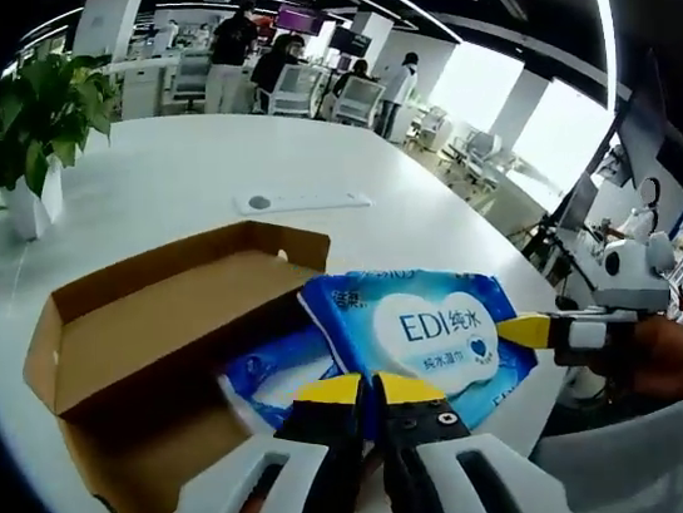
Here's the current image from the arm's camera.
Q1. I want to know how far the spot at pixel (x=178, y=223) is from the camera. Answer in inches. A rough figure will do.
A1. Along the camera's viewing axis, the spot at pixel (x=178, y=223) is 14in out.

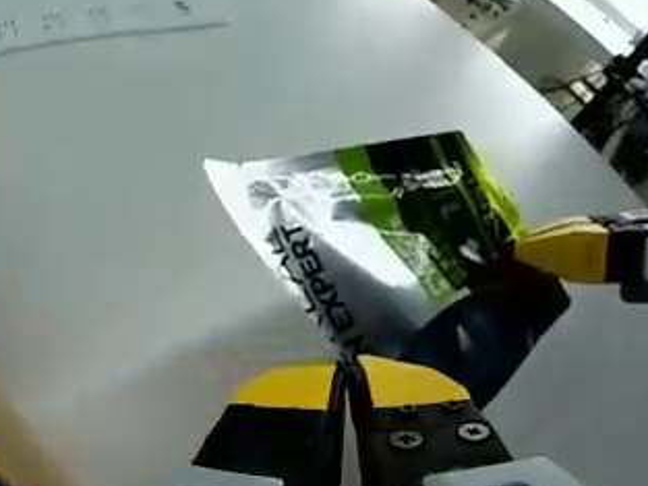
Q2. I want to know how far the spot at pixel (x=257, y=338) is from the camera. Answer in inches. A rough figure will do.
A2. Along the camera's viewing axis, the spot at pixel (x=257, y=338) is 9in out.

